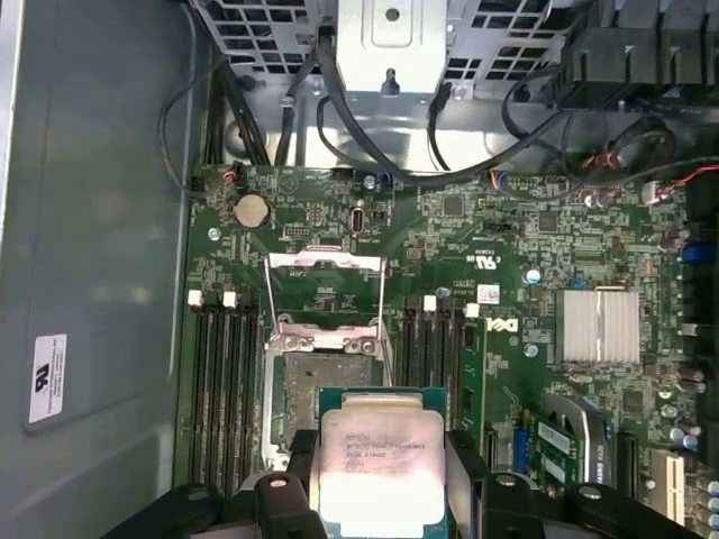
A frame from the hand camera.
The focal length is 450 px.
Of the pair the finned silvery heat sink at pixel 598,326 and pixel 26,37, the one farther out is the finned silvery heat sink at pixel 598,326.
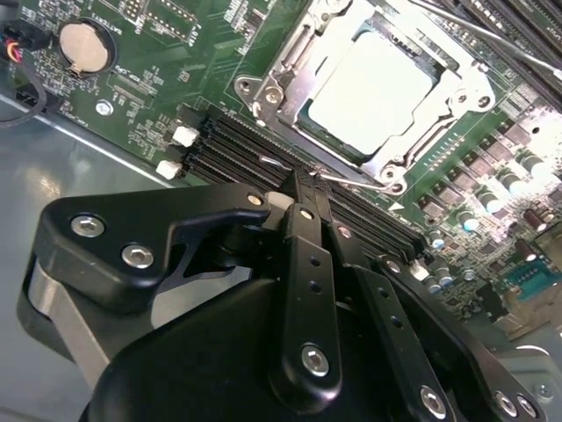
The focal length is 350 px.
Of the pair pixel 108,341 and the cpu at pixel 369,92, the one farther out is the cpu at pixel 369,92.
